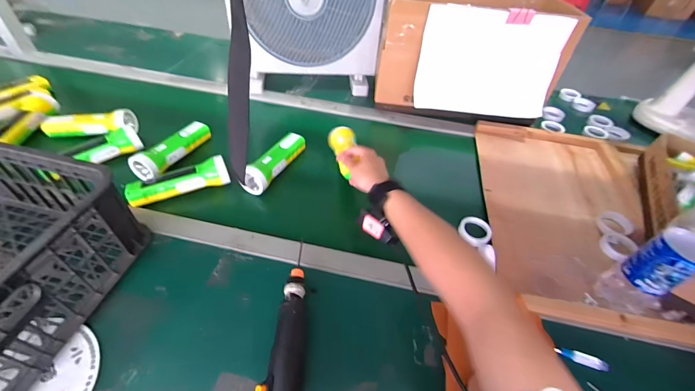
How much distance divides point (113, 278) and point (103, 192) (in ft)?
0.443

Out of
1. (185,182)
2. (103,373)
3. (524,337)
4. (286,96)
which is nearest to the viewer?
(524,337)

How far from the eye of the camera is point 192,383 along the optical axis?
0.389 m

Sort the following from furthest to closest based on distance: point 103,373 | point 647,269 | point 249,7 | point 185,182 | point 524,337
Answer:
point 249,7, point 185,182, point 647,269, point 103,373, point 524,337

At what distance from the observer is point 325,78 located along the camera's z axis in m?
0.939

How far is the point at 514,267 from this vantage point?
22.05 inches

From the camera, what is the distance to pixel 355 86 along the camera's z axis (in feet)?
2.897

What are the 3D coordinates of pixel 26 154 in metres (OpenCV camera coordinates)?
(-0.460, -0.059, 0.452)

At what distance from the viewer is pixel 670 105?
861 mm

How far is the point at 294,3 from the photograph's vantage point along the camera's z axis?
2.376 feet

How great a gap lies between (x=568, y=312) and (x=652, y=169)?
431mm

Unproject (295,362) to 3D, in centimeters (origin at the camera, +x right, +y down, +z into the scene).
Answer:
(-6.3, 20.0, 38.0)

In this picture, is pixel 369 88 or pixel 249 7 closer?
pixel 249 7

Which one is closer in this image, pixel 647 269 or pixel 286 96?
pixel 647 269

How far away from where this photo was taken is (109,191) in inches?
16.57

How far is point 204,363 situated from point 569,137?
88.3 centimetres

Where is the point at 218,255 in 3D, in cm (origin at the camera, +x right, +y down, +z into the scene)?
(-20.6, 9.5, 50.5)

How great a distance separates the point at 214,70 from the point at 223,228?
875mm

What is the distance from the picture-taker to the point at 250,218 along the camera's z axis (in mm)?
604

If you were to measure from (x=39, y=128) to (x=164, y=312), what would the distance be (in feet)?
1.842

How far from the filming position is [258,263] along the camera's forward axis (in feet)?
1.631

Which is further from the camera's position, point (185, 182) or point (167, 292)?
point (185, 182)

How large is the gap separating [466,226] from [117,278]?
0.563 m
